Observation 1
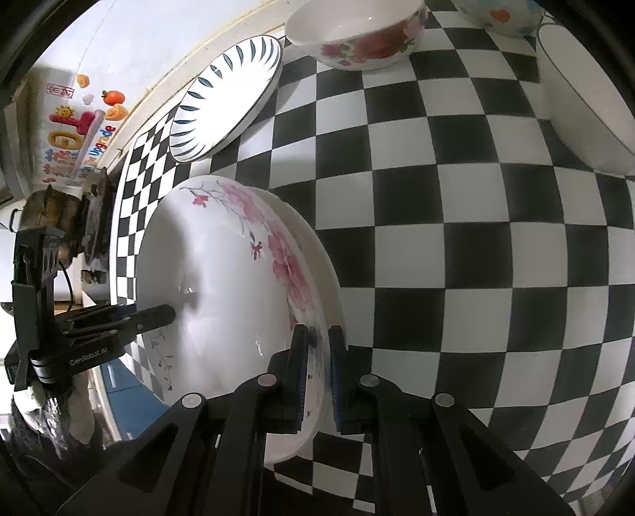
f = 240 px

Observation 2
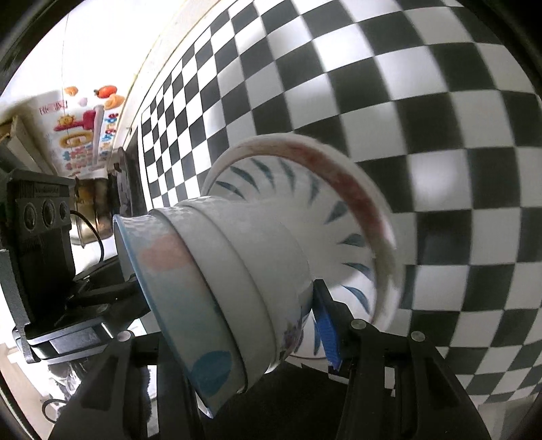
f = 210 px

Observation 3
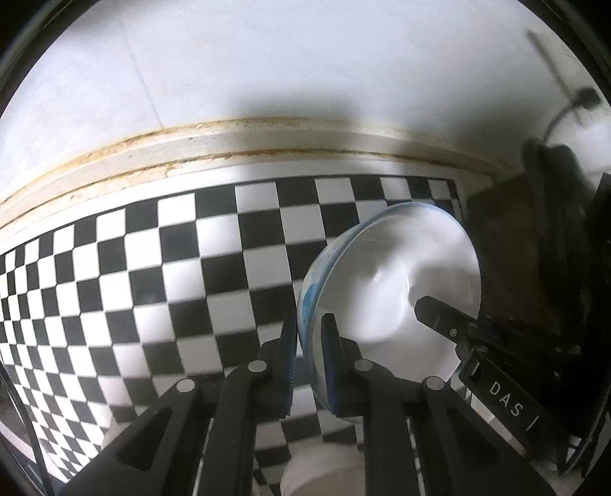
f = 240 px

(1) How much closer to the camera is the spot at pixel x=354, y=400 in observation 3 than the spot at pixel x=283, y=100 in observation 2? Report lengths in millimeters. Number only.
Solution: 94
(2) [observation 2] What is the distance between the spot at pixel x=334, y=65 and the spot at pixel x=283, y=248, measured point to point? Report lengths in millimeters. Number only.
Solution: 142
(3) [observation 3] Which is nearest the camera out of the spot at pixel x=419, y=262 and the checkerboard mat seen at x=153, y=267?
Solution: spot at pixel x=419, y=262
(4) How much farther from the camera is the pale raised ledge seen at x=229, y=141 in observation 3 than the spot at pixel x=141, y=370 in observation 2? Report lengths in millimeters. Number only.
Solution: 169
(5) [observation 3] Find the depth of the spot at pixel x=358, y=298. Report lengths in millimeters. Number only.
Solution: 169
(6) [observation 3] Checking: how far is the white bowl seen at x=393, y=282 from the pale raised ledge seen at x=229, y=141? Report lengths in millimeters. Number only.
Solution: 221
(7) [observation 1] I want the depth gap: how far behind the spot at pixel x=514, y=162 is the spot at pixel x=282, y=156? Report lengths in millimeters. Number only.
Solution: 82
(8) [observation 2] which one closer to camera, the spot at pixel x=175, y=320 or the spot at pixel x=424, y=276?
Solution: spot at pixel x=175, y=320
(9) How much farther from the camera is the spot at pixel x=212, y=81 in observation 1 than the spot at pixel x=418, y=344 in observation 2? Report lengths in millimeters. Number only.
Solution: 182
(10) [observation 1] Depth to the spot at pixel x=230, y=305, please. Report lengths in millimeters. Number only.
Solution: 169
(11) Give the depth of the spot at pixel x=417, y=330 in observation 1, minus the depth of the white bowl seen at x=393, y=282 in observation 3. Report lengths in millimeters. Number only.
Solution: -29
